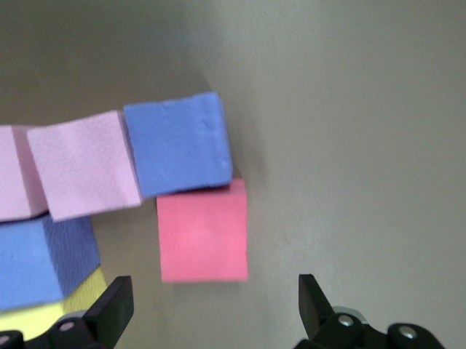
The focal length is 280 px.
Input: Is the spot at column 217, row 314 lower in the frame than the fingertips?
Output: Yes
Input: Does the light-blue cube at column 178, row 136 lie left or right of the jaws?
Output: Left
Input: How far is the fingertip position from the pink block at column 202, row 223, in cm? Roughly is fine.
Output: Approximately 4 cm
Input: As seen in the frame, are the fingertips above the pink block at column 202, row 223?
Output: No
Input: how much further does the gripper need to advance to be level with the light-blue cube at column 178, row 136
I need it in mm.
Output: Approximately 26 mm
